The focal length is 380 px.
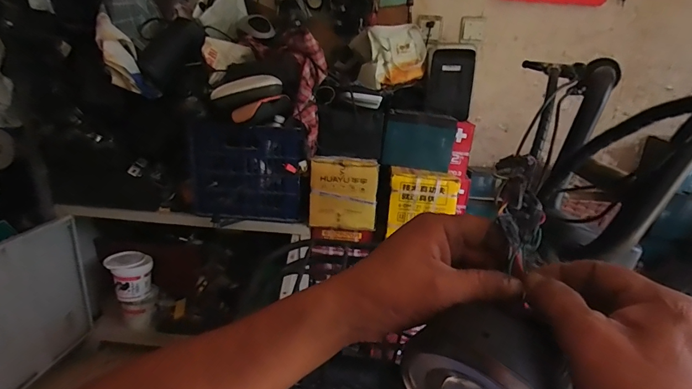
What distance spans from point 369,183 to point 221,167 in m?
0.426

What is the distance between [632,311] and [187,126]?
3.465ft

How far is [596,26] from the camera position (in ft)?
4.501

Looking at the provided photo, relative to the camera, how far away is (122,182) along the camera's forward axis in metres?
1.206

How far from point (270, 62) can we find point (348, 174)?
455 mm

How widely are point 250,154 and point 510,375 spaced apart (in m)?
0.964

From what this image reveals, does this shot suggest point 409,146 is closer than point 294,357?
No

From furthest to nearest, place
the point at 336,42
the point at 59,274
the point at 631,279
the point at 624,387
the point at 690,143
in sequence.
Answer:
1. the point at 336,42
2. the point at 59,274
3. the point at 690,143
4. the point at 631,279
5. the point at 624,387

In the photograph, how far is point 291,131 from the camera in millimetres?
1066

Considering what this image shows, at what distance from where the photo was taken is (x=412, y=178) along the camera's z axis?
106.7 centimetres

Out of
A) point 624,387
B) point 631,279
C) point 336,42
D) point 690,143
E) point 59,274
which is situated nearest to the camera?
point 624,387

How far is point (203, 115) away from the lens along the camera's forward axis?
1030 mm

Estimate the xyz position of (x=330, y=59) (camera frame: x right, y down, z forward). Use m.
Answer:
(-0.058, -0.500, 1.415)

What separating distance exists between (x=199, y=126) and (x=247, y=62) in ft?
0.838

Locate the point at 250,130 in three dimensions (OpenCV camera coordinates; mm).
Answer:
(-260, -174, 1044)

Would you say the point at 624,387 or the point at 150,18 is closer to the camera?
the point at 624,387

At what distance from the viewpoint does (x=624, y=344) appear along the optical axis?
197mm

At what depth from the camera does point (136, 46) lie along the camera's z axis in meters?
1.112

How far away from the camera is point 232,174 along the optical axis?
1110 millimetres

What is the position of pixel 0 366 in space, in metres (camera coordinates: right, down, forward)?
(-0.930, 0.464, 1.030)

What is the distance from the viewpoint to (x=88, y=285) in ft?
4.298

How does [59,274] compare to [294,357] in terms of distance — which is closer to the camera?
[294,357]

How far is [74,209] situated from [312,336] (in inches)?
46.79
